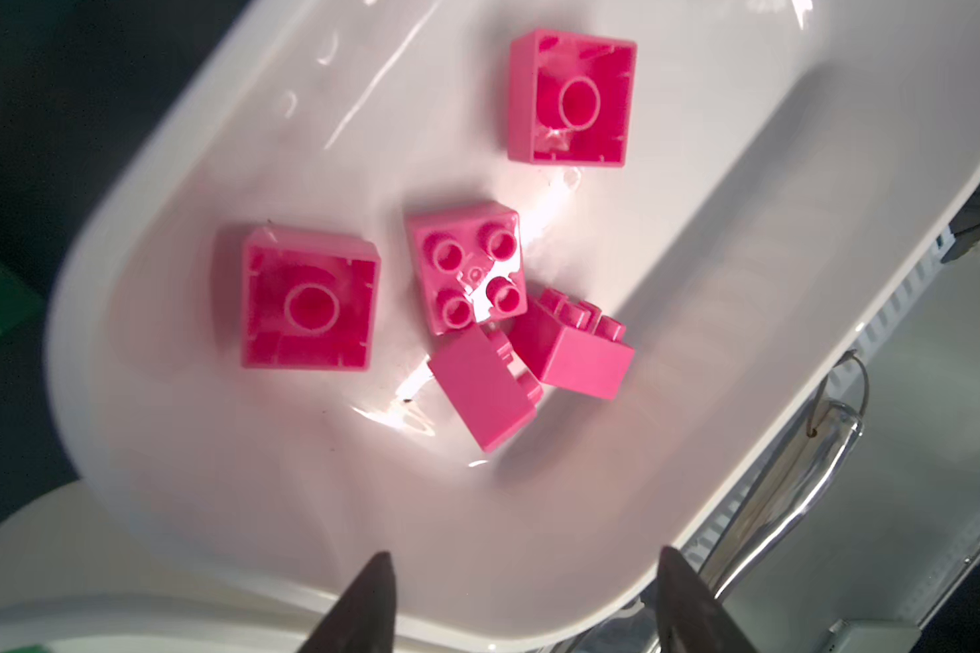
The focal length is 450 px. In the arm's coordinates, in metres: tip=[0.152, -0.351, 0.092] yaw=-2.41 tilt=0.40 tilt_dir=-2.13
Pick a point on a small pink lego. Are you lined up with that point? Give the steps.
Small pink lego: at (309, 274)
Where the gripper would land: (460, 417)
Error right in the picture ≈ -0.036 m
Error up in the picture ≈ 0.046 m
Picture right, in the arm's axes = (cos(yaw), sin(yaw)) = (cos(-2.41), sin(-2.41)) = (-0.744, -0.668)
Picture up, in the arm's axes = (-sin(yaw), cos(yaw)) = (0.668, -0.744)
Move = error right * picture right + error up * picture up = -0.036 * (-0.744, -0.668) + 0.046 * (0.668, -0.744) = (0.058, -0.010) m
New position = tip + move = (0.152, -0.351) + (0.058, -0.010) = (0.210, -0.361) m
Distance to move = sqrt(0.058^2 + (-0.010)^2) = 0.059 m
Lined up (within 0.02 m)? 0.059 >= 0.02, so no
